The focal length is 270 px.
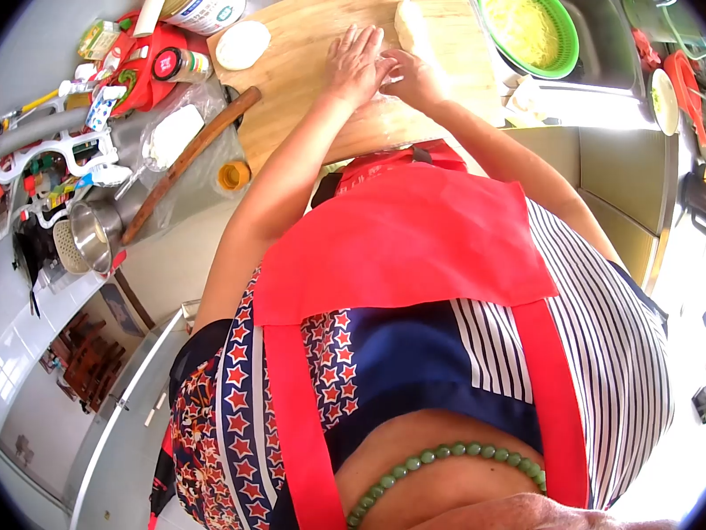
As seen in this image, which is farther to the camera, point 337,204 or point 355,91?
point 355,91

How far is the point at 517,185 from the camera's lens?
20.4 cm

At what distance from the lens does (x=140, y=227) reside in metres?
0.57

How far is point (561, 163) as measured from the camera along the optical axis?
1.14m

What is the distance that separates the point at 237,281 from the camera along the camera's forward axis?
0.749ft

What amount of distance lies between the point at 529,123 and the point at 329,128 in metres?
0.41

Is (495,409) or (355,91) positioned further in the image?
(355,91)

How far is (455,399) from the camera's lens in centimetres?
11.0

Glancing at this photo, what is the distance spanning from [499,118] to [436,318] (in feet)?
1.49

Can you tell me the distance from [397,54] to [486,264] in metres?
0.35

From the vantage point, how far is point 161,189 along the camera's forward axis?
1.618ft

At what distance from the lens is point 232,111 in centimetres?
39.3

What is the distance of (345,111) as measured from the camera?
0.33 metres

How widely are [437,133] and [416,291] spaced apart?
40.7 cm

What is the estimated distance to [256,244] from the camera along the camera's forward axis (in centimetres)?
26.3

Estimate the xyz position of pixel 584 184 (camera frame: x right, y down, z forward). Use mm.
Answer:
(1332, -465, 1090)

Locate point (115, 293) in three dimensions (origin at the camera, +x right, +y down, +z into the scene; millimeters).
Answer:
(-2452, 293, 1984)

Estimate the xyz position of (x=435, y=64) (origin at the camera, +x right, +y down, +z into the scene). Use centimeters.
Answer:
(13.4, -32.8, 34.0)

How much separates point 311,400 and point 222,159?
1.692 feet

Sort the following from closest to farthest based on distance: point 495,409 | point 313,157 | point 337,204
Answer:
point 495,409, point 337,204, point 313,157

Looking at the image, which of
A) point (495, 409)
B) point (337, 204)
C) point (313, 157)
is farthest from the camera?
point (313, 157)

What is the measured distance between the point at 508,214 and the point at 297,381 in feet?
0.61
